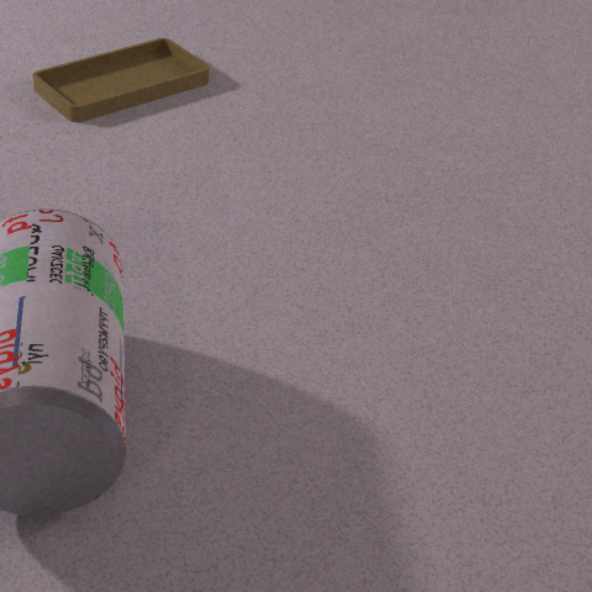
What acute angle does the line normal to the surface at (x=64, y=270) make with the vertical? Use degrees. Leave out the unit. 17
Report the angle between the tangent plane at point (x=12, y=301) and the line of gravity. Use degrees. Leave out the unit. 74
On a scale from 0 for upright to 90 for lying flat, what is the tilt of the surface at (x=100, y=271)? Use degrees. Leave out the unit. 43
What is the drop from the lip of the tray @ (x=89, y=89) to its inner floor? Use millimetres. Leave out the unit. 8
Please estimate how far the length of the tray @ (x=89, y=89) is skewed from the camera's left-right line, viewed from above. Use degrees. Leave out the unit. 39
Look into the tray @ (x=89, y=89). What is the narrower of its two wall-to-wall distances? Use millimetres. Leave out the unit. 50
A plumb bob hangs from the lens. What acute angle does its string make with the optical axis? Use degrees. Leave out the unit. 53
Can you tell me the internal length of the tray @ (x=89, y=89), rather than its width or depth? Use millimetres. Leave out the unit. 97
